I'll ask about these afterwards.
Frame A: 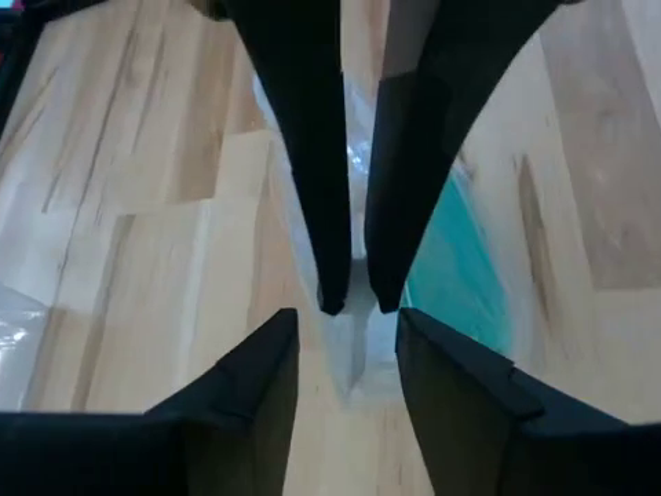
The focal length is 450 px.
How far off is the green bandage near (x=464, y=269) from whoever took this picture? 24.5 cm
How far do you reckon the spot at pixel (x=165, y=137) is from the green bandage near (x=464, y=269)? 26.0 cm
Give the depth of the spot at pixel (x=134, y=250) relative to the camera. 32.1 cm
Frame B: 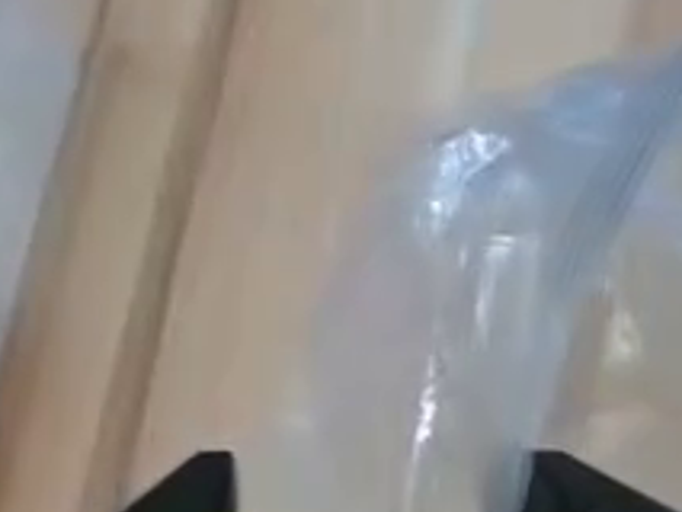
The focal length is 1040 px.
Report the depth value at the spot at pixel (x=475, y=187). 26.2 cm
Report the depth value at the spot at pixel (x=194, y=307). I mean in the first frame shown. 28.6 cm
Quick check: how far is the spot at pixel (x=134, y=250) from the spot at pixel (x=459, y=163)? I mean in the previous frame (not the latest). 23.4 cm
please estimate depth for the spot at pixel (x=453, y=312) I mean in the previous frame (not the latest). 23.5 cm
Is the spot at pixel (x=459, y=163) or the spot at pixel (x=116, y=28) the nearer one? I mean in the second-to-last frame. the spot at pixel (x=459, y=163)
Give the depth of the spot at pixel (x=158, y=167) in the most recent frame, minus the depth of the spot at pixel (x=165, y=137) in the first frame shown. -5.5 cm
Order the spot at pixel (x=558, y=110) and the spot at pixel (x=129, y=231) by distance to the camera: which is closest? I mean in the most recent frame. the spot at pixel (x=558, y=110)
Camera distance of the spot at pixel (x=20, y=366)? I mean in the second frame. 30.1 cm
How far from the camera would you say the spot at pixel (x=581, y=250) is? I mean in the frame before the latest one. 23.3 cm
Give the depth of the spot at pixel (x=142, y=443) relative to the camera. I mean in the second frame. 27.4 cm
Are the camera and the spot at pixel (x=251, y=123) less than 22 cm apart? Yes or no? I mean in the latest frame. no
